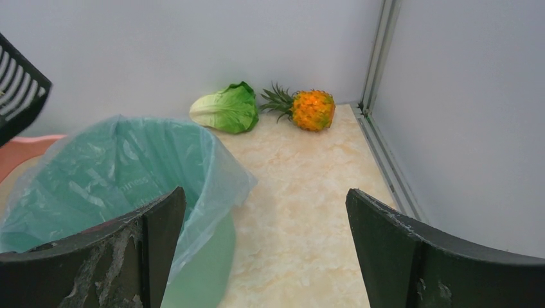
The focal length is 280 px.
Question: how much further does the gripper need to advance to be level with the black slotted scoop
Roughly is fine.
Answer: 14 centimetres

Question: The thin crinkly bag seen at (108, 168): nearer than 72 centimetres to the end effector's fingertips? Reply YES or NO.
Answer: YES

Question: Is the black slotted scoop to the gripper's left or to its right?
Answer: Left

